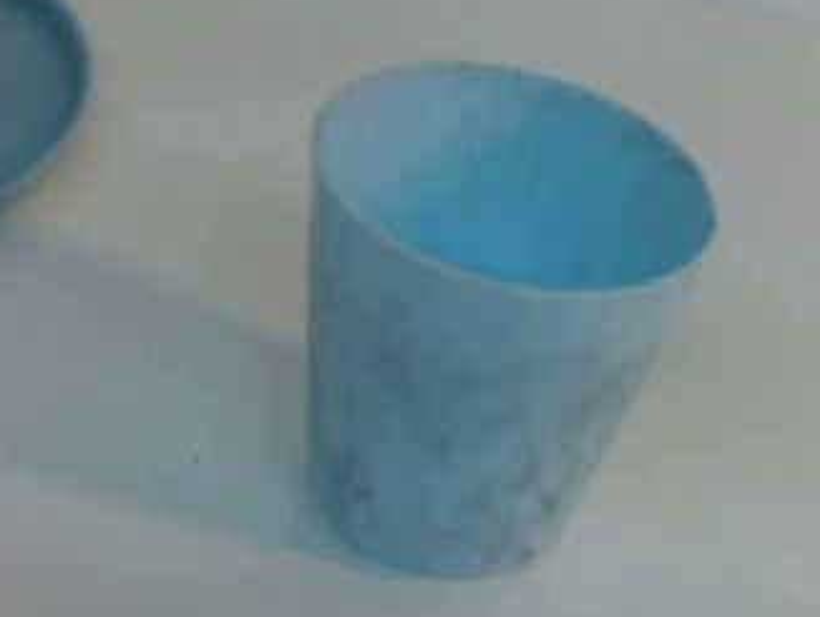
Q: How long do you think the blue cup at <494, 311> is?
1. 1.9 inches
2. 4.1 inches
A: 2
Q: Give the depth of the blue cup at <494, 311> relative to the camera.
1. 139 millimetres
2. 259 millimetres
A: 2
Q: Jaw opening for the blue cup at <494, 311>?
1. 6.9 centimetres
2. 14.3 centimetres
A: 1
